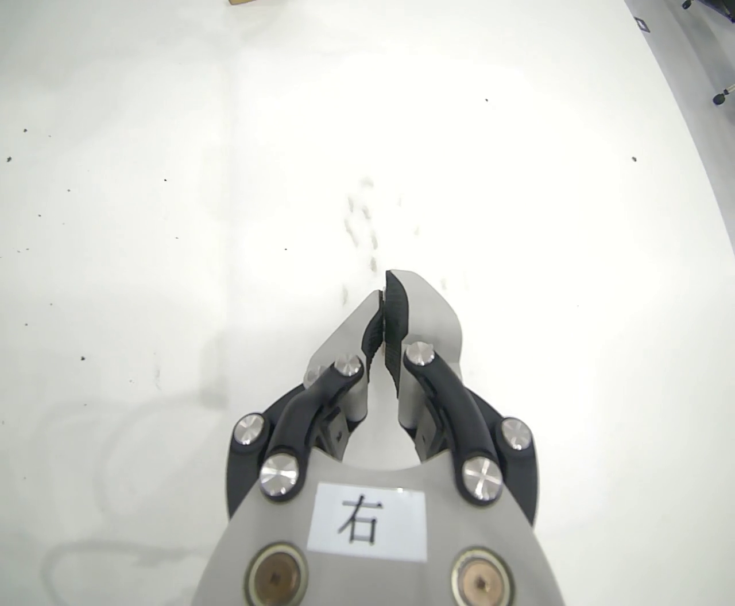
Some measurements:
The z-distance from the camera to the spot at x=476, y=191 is 16.7 centimetres.
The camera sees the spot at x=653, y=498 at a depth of 14.8 centimetres.
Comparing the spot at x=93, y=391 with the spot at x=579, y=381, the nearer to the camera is the spot at x=93, y=391.
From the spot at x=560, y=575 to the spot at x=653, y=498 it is 7.5 centimetres.
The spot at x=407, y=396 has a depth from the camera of 8.9 centimetres.
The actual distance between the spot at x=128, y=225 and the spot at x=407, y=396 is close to 16.7 centimetres.
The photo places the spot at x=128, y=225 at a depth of 14.0 centimetres.
